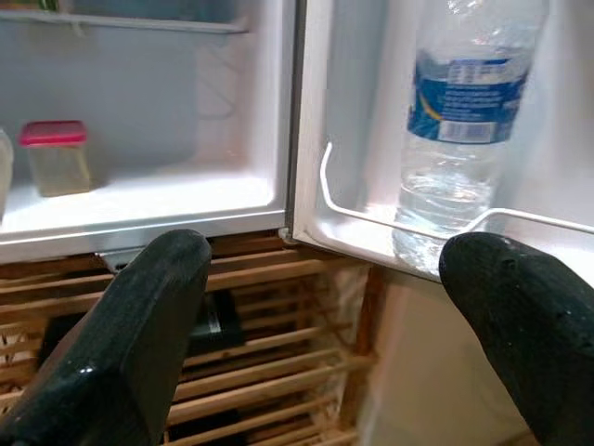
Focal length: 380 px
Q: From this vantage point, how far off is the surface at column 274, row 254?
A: 0.423 m
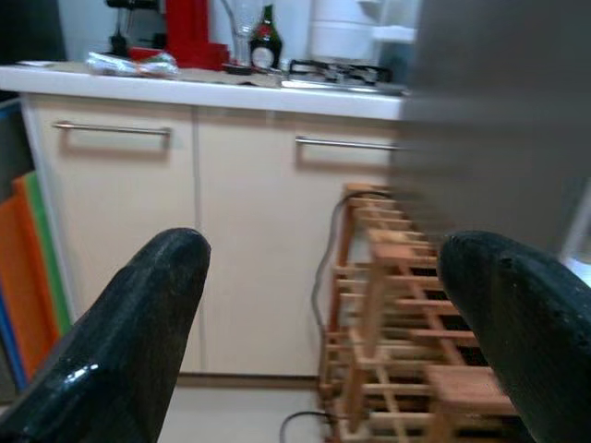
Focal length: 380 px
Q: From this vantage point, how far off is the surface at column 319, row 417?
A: 0.974 m
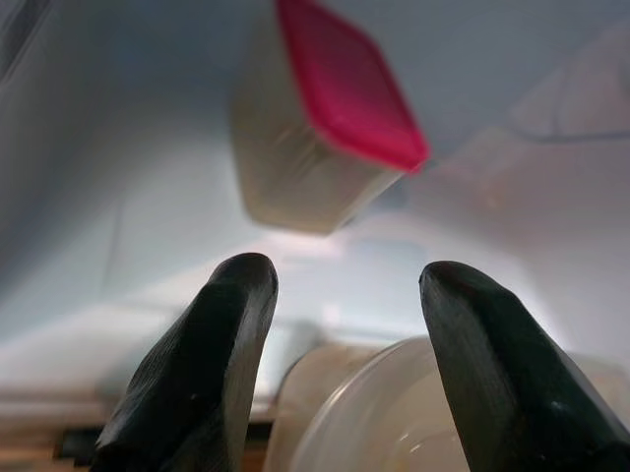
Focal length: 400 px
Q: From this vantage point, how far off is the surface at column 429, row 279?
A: 0.098 m
